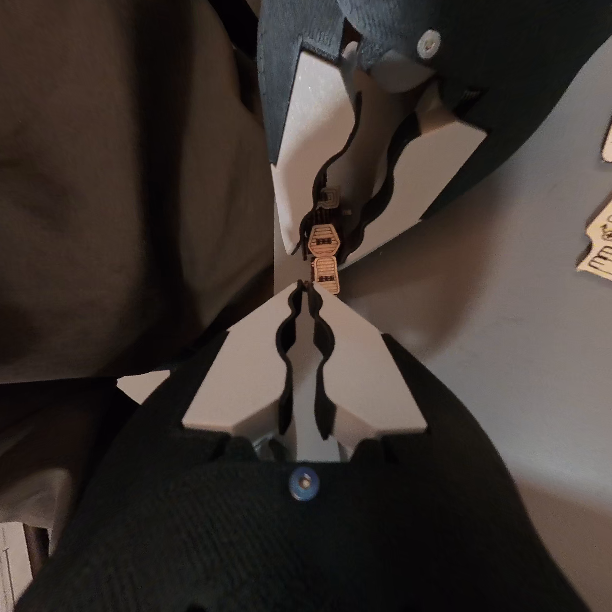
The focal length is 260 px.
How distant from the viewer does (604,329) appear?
10.5 cm

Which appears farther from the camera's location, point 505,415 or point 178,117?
point 178,117

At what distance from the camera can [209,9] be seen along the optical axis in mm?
235

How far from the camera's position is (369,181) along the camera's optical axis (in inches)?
6.72

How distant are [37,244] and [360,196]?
0.248 m

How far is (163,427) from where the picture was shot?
0.208 ft

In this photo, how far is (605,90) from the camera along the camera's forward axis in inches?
3.91

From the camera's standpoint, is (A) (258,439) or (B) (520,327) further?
(B) (520,327)

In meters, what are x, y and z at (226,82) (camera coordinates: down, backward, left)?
(-0.206, -0.237, 0.074)

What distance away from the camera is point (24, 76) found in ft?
0.575

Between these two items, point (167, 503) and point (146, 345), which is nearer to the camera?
point (167, 503)

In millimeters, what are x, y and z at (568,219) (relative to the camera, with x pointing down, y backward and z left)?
(-37, -109, -111)

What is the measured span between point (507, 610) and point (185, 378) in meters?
0.079

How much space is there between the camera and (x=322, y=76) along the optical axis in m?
0.086

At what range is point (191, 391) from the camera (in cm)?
7.2

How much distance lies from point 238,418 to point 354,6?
114 mm

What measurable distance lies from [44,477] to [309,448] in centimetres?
21.6

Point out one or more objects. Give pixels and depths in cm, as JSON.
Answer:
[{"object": "model", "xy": [323, 240], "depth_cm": 15.3}]
